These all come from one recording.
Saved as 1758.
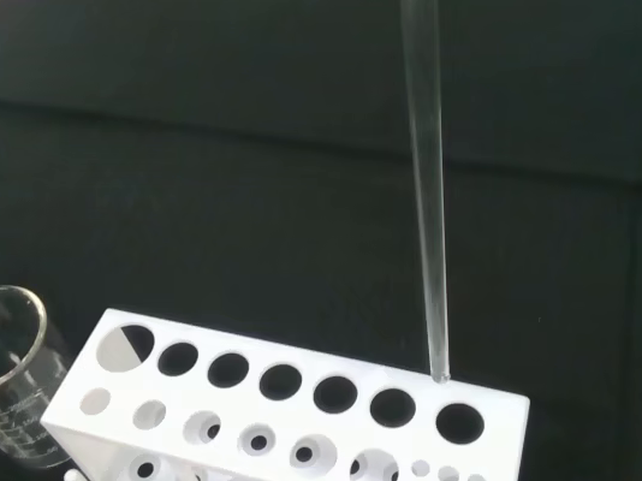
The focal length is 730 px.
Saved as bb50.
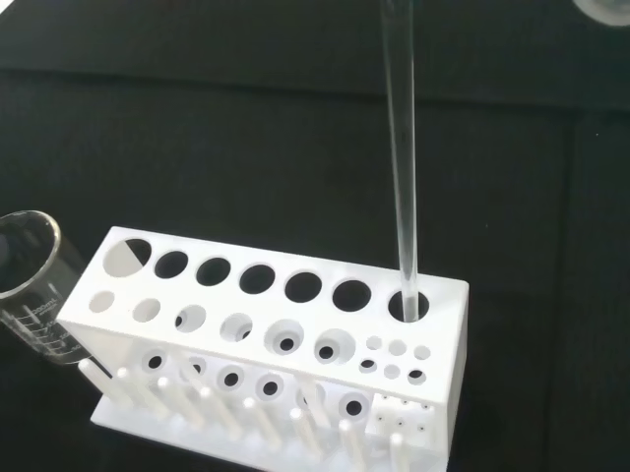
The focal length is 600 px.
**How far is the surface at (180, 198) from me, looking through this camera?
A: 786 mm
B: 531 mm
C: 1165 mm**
B

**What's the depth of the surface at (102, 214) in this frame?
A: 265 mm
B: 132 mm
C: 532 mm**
C

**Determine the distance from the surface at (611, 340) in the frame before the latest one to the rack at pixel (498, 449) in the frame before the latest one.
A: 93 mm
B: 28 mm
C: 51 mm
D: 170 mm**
D

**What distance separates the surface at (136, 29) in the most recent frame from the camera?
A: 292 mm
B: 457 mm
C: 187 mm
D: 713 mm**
D

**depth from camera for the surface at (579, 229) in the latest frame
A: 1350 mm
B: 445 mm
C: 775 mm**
B

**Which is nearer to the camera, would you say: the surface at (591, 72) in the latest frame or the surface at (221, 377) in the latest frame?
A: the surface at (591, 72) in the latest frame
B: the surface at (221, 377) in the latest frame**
B

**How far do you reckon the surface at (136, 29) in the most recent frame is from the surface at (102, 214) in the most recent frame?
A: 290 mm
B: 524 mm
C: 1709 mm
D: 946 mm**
A

